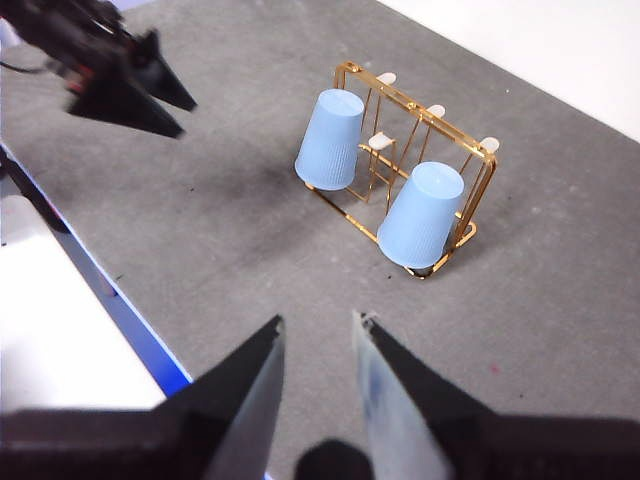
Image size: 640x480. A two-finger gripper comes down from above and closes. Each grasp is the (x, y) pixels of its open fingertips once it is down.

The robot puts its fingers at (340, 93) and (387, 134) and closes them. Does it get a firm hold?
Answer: No

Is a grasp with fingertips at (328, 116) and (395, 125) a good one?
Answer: No

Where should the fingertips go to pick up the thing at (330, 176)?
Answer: [[302, 124], [370, 132]]

